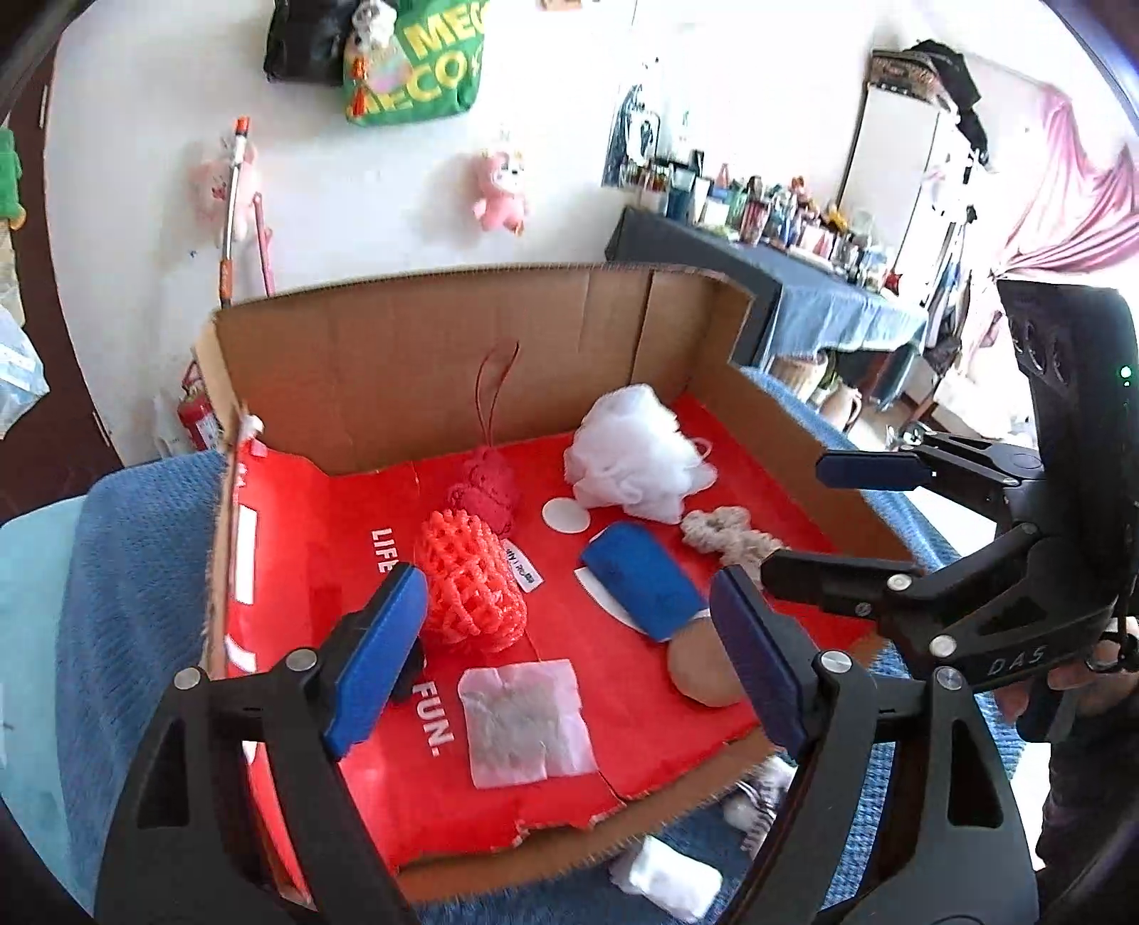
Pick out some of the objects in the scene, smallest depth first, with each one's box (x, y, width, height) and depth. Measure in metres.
- red foam net ball: [415, 510, 112, 144], 0.176 m
- round beige disc: [668, 617, 77, 90], 0.207 m
- blue sponge: [581, 522, 127, 120], 0.245 m
- cardboard box: [196, 265, 714, 637], 0.246 m
- round beige disc: [542, 497, 49, 37], 0.287 m
- red fire extinguisher: [177, 361, 43, 89], 0.962 m
- pink plush toy: [473, 152, 56, 84], 1.034 m

